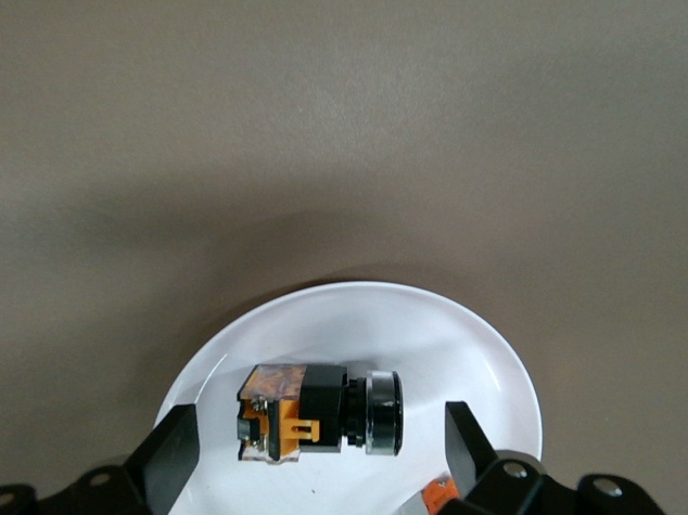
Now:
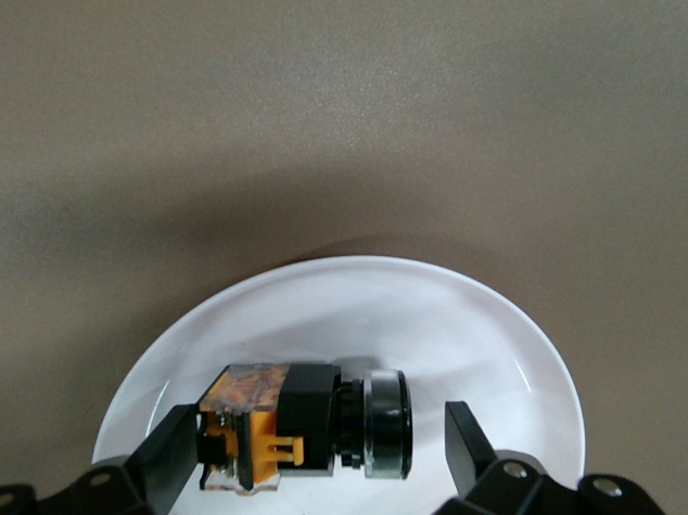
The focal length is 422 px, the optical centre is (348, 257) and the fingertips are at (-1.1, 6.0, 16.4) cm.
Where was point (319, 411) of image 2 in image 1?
[331, 401]
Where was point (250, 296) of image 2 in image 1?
[275, 311]
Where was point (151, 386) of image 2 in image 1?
[195, 381]
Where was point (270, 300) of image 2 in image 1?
[291, 315]
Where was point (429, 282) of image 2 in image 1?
[418, 302]
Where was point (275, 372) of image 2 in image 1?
[295, 371]
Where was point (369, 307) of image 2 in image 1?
[370, 321]
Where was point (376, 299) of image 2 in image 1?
[375, 315]
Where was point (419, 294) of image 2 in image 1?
[410, 311]
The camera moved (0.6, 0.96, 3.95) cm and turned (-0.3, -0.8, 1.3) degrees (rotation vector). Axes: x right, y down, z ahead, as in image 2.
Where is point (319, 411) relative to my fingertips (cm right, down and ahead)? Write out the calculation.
In image 1: (331, 401)
Lens distortion: small
With the camera's turn undone = (331, 401) rotated by (0.3, 0.8, -1.3) degrees = (340, 399)
Parallax in x = 340 - 319 = 21 px
Pixels from centre = 340 - 348 = -8 px
Depth = (focal length · move right - pixels from centre · move ahead) / parallax = (422 · 0.6 - (-8) · 3.95) / 21 = (253.2 - (-31.6)) / 21 = 284.8 / 21 = 13.6 cm
Right of the camera = (x - centre x) · depth / focal length = (319 - 348) · 13.6 / 422 = -0.9 cm
Down from the camera = (y - centre y) · depth / focal length = (411 - 257) · 13.6 / 422 = 5.0 cm
From the fingertips = (right, down, depth) - fingertips = (-0.9, 5.0, 13.6) - (-1.1, 6.0, 16.4) = (0.2, -1.0, -2.8) cm
Between the fingers? maybe
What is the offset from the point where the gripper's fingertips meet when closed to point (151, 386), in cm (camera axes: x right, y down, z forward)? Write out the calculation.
In image 1: (195, 381)
Lens distortion: small
With the camera's turn undone = (195, 381) rotated by (0.3, 0.8, -1.3) degrees = (205, 381)
Parallax in x = 205 - 151 = 54 px
Pixels from centre = 205 - 348 = -143 px
Depth = (focal length · move right - pixels from centre · move ahead) / parallax = (422 · 0.6 - (-143) · 3.95) / 54 = (253.2 - (-564.85)) / 54 = 818.05 / 54 = 15.1 cm
Right of the camera = (x - centre x) · depth / focal length = (151 - 348) · 15.1 / 422 = -7.0 cm
Down from the camera = (y - centre y) · depth / focal length = (386 - 257) · 15.1 / 422 = 4.6 cm
From the fingertips = (right, down, depth) - fingertips = (-7.0, 4.6, 15.1) - (-1.1, 6.0, 16.4) = (-5.9, -1.4, -1.3) cm
Between the fingers? no
